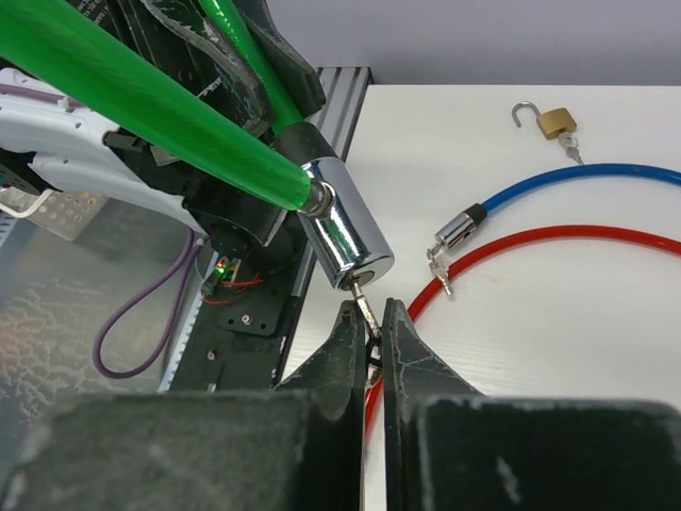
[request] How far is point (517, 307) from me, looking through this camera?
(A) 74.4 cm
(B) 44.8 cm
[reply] B
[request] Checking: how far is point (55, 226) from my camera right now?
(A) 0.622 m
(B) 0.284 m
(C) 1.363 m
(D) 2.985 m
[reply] A
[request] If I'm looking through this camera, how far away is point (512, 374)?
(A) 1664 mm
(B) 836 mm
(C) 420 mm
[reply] C
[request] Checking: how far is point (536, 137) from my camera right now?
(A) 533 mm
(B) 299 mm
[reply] A
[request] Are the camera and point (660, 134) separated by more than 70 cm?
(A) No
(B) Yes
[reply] A
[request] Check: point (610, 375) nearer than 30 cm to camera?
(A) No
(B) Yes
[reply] A
